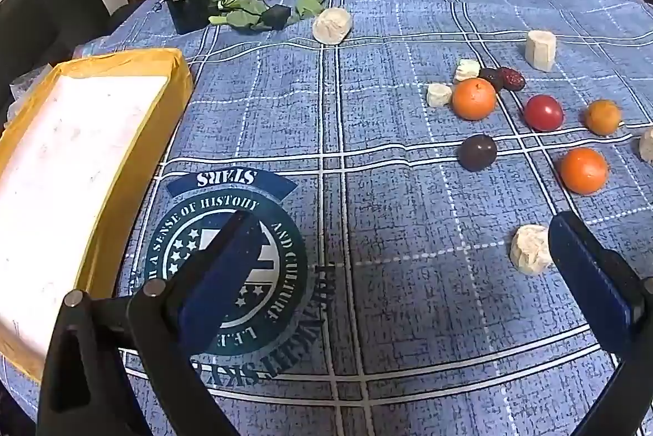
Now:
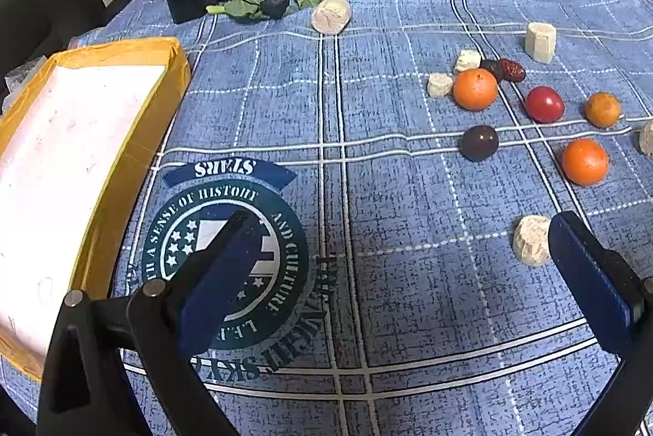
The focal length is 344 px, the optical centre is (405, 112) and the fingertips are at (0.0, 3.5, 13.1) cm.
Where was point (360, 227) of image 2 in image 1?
[358, 237]
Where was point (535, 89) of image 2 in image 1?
[535, 98]
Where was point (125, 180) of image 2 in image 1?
[129, 189]
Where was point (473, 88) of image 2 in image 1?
[472, 97]
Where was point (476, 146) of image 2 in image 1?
[474, 155]
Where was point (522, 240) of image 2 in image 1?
[518, 250]
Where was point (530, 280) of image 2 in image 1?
[527, 289]
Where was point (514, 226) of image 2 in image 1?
[512, 236]
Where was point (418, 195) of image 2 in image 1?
[416, 205]
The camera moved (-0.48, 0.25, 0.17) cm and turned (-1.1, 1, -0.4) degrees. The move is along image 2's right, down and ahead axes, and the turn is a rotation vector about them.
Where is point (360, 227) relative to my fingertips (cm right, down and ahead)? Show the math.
Same point in image 1: (358, 237)
Lens distortion: small
Without the rotation = (358, 237) rotated by (1.1, -1, 0.4) degrees = (351, 230)
Shift in x = 351 - 360 = -9 px, too small to triangulate
Estimated depth ≈ 18.4 cm
Right of the camera ≈ -2.5 cm
Down from the camera ≈ 6.4 cm
Offset = (right, down, depth) - fingertips = (-2.5, 6.4, 18.4) - (0.0, 3.5, 13.1) = (-2.5, 2.9, 5.3) cm
Between the fingers? no
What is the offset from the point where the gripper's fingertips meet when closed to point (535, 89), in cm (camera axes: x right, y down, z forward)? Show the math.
Same point in image 1: (535, 98)
Lens distortion: small
Without the rotation = (535, 98) rotated by (1.1, -1, 0.4) degrees = (528, 92)
Shift in x = 528 - 535 = -7 px, too small to triangulate
Estimated depth ≈ 24.1 cm
Right of the camera ≈ 9.7 cm
Down from the camera ≈ -1.7 cm
Offset = (right, down, depth) - fingertips = (9.7, -1.7, 24.1) - (0.0, 3.5, 13.1) = (9.7, -5.2, 11.0) cm
Between the fingers? no
